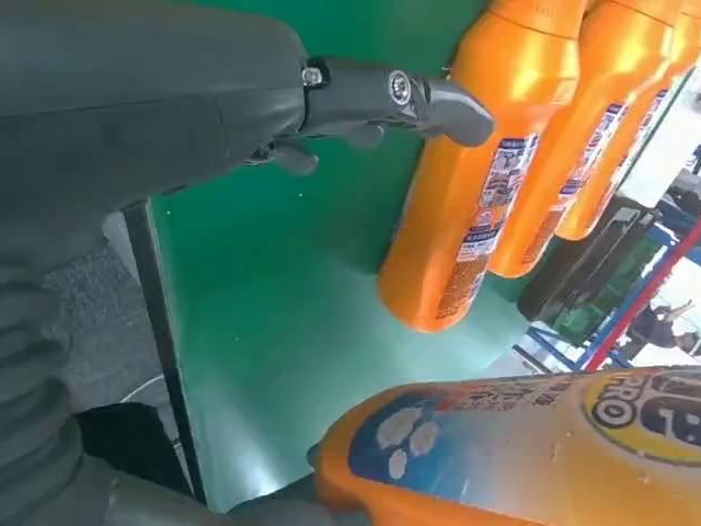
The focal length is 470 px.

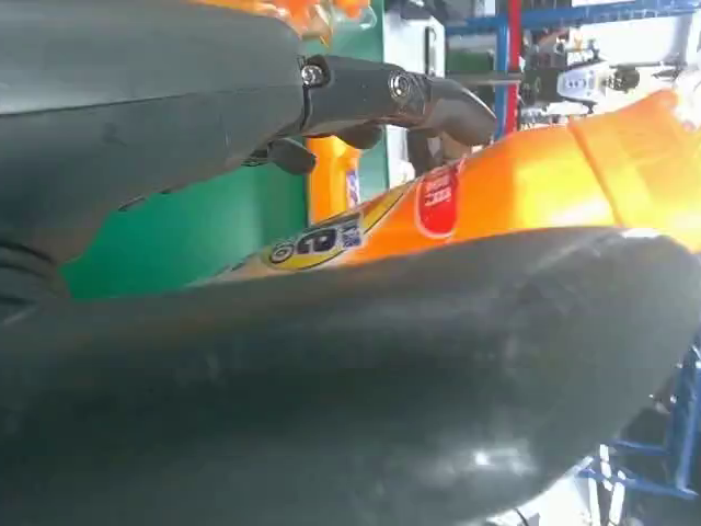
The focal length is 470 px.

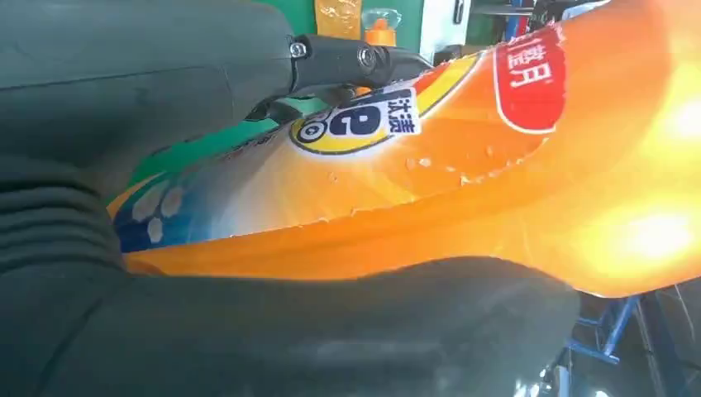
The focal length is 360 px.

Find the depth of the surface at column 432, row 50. 39 inches
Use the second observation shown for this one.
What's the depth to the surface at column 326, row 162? 24 inches
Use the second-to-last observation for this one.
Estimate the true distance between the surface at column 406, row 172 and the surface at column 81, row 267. 33 inches
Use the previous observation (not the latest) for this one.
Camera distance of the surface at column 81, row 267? 14 inches
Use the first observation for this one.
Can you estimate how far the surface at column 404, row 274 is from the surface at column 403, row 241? 1 inch
